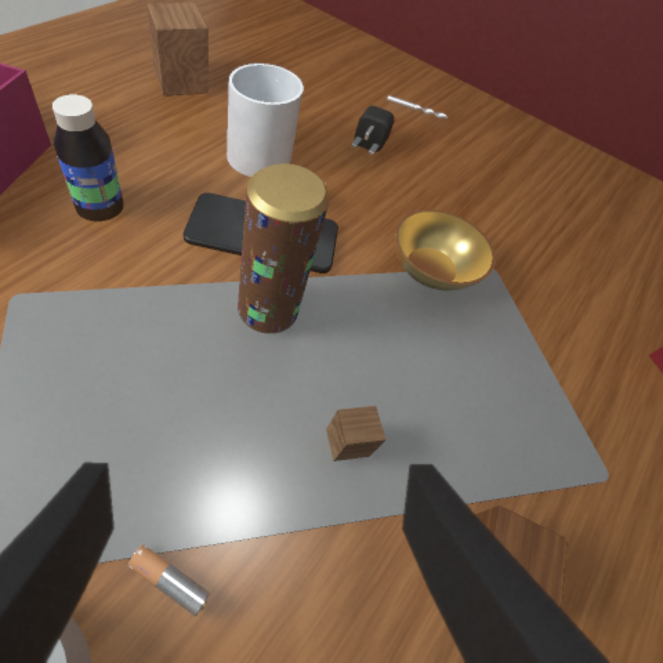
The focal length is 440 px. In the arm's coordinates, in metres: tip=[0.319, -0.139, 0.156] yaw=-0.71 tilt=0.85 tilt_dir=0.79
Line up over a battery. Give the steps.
Battery: at (169, 580)
Where the gripper would land if lowered vertically: (231, 571)
Error right in the image ~ -0.037 m
Error up in the image ~ -0.006 m
Image right, in the arm's axes = (cos(yaw), sin(yaw)) = (cos(-0.71), sin(-0.71)) = (0.758, -0.652)
Image up, in the arm's axes = (-sin(yaw), cos(yaw)) = (0.652, 0.758)
Move = error right * image right + error up * image up = -0.037 * (0.758, -0.652) + (-0.006) * (0.652, 0.758) = (-0.032, 0.020) m
New position = tip + move = (0.319, -0.139) + (-0.032, 0.020) = (0.287, -0.119) m
Length of the move = sqrt((-0.032)**2 + 0.020**2) = 0.038 m
Lined up already (within 0.02 m)? 0.038 >= 0.02, so no
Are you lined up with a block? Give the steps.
Block: at (355, 433)
Where the gripper would land if lowered vertically: (231, 571)
Error right in the image ~ 0.078 m
Error up in the image ~ 0.079 m
Image right, in the arm's axes = (cos(yaw), sin(yaw)) = (cos(-0.71), sin(-0.71)) = (0.758, -0.652)
Image up, in the arm's axes = (-sin(yaw), cos(yaw)) = (0.652, 0.758)
Move = error right * image right + error up * image up = 0.078 * (0.758, -0.652) + 0.079 * (0.652, 0.758) = (0.111, 0.009) m
New position = tip + move = (0.319, -0.139) + (0.111, 0.009) = (0.430, -0.130) m
Length of the move = sqrt(0.111**2 + 0.009**2) = 0.111 m
Lined up (within 0.02 m)? 0.111 >= 0.02, so no
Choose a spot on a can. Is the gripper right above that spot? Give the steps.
Can: at (279, 245)
Where the gripper would land if lowered vertically: (231, 571)
Error right in the image ~ 0.019 m
Error up in the image ~ 0.176 m
Image right, in the arm's axes = (cos(yaw), sin(yaw)) = (cos(-0.71), sin(-0.71)) = (0.758, -0.652)
Image up, in the arm's axes = (-sin(yaw), cos(yaw)) = (0.652, 0.758)
Move = error right * image right + error up * image up = 0.019 * (0.758, -0.652) + 0.176 * (0.652, 0.758) = (0.129, 0.121) m
New position = tip + move = (0.319, -0.139) + (0.129, 0.121) = (0.448, -0.018) m
Length of the move = sqrt(0.129**2 + 0.121**2) = 0.177 m
Lined up (within 0.02 m)? 0.177 >= 0.02, so no
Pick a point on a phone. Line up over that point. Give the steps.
Phone: at (225, 225)
Where the gripper would land if lowered vertically: (231, 571)
Error right in the image ~ -0.019 m
Error up in the image ~ 0.296 m
Image right, in the arm's axes = (cos(yaw), sin(yaw)) = (cos(-0.71), sin(-0.71)) = (0.758, -0.652)
Image up, in the arm's axes = (-sin(yaw), cos(yaw)) = (0.652, 0.758)
Move = error right * image right + error up * image up = -0.019 * (0.758, -0.652) + 0.296 * (0.652, 0.758) = (0.179, 0.237) m
New position = tip + move = (0.319, -0.139) + (0.179, 0.237) = (0.498, 0.098) m
Length of the move = sqrt(0.179**2 + 0.237**2) = 0.297 m
Lined up already (within 0.02 m)? 0.297 >= 0.02, so no
